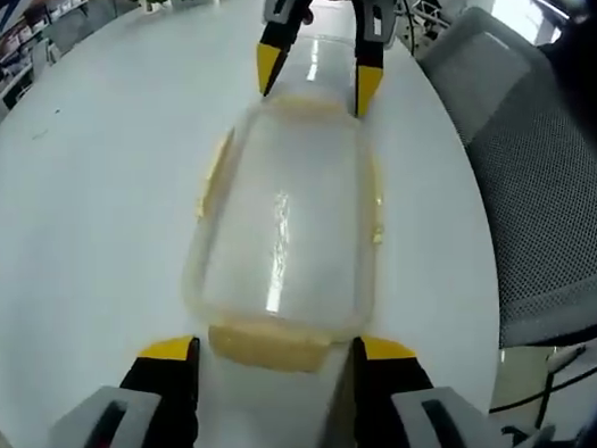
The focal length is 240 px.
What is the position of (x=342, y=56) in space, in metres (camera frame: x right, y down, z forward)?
(0.064, -0.231, 0.271)

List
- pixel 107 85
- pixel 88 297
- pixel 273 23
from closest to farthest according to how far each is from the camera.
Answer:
pixel 88 297, pixel 273 23, pixel 107 85

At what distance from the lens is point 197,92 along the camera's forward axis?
0.697 feet

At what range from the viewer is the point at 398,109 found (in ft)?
0.73

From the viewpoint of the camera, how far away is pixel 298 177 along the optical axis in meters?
0.17

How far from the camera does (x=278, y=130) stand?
0.620ft

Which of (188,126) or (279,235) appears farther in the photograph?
(188,126)

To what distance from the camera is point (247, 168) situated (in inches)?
6.65

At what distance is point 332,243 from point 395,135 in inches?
4.99

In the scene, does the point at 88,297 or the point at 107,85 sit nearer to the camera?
the point at 88,297

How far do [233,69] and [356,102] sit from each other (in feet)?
0.51

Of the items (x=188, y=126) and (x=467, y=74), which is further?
(x=467, y=74)

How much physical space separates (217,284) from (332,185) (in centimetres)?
10.1

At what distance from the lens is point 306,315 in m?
0.13

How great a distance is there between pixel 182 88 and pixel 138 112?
57mm

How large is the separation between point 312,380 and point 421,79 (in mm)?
377

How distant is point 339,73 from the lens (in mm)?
244

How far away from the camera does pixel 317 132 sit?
0.19 m

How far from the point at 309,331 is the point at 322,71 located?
26.9 centimetres

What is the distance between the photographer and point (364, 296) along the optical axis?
0.14 metres

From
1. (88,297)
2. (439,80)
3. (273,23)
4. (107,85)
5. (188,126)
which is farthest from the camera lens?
(439,80)

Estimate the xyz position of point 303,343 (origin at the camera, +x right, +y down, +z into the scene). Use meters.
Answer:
(0.003, 0.064, 0.118)

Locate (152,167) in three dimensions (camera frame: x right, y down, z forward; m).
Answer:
(-0.117, -0.046, 0.166)
